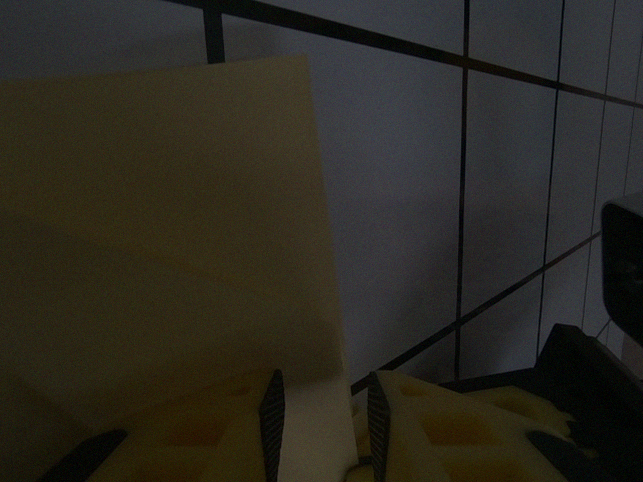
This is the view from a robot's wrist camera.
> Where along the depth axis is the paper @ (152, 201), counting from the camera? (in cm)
7.0 centimeters
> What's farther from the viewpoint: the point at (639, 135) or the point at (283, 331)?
the point at (639, 135)
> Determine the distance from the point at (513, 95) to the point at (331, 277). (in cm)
13.0 centimeters
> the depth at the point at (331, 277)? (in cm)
10.3 centimeters
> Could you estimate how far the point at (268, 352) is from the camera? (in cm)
9.1 centimeters
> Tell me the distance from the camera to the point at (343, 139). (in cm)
10.4 centimeters
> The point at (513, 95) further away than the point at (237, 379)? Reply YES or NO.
YES
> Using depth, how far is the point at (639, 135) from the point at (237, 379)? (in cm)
44.9 centimeters
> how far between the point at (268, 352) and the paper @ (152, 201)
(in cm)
4.3 centimeters
